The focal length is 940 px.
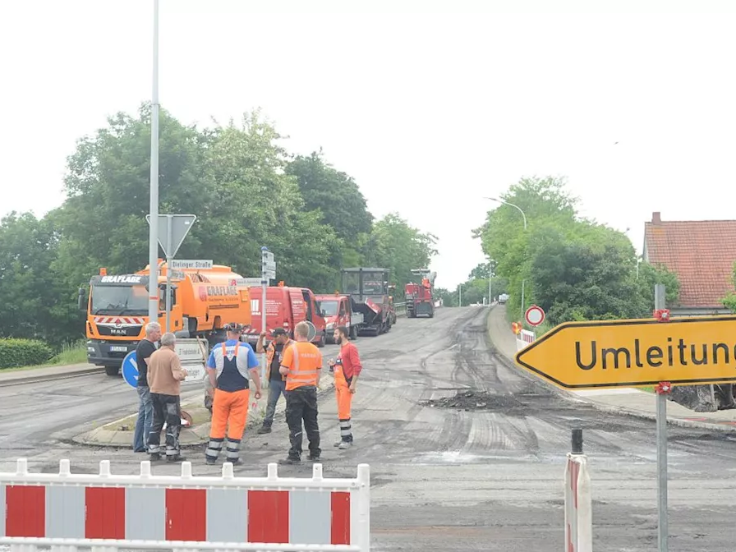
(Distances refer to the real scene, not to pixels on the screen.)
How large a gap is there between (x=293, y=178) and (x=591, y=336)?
5797cm

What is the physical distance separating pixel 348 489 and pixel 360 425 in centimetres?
1139

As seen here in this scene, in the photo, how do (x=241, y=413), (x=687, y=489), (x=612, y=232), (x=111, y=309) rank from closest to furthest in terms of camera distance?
(x=687, y=489) < (x=241, y=413) < (x=111, y=309) < (x=612, y=232)

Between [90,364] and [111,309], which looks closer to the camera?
[111,309]

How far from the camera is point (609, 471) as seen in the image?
10712 mm

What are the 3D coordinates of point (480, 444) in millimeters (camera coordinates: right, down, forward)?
(1598, 2406, 13359)

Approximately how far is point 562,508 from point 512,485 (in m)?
1.34

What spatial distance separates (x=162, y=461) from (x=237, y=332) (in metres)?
1.88

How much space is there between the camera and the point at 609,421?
16119mm

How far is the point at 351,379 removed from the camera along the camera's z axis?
562 inches

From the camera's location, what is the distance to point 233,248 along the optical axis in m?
43.2

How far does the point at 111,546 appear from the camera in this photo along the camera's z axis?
4.65 meters

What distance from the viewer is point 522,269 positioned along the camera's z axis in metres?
44.4

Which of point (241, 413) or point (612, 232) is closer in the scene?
point (241, 413)

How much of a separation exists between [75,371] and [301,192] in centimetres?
4415

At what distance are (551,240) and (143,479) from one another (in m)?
37.4

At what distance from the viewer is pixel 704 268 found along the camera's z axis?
49002mm

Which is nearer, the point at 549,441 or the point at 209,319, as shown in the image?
the point at 549,441

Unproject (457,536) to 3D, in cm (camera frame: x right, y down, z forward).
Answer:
(71, 207, 745)

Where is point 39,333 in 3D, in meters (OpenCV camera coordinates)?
(-21.85, 3.84, 62.40)

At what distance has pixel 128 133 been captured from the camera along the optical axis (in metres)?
41.0

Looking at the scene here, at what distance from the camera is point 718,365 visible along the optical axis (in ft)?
14.5

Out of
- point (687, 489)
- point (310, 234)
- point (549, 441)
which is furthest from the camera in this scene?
point (310, 234)
